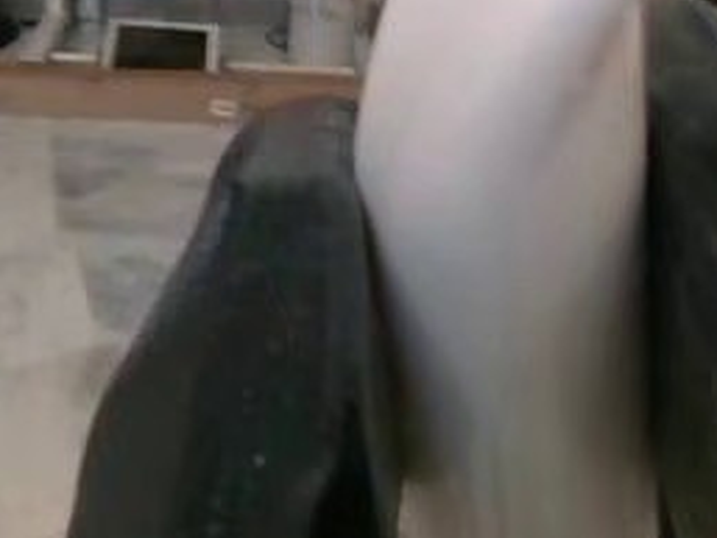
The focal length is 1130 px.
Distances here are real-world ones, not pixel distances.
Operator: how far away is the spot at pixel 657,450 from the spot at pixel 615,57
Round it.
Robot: They're about 3cm apart.
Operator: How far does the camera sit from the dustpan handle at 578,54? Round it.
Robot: 6cm or so.
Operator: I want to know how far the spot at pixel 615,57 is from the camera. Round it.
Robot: It's 6cm away.
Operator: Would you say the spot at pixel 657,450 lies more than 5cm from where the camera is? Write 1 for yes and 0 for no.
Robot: 1
